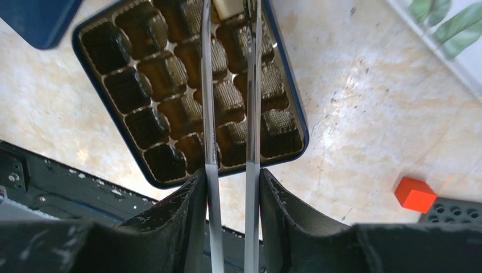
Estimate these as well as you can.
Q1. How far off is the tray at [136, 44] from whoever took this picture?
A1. 23.6 cm

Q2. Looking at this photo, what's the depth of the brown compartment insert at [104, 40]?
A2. 24.6 cm

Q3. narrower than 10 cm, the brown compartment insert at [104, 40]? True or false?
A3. true

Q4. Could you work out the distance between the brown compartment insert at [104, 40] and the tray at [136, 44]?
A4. 3.9 cm

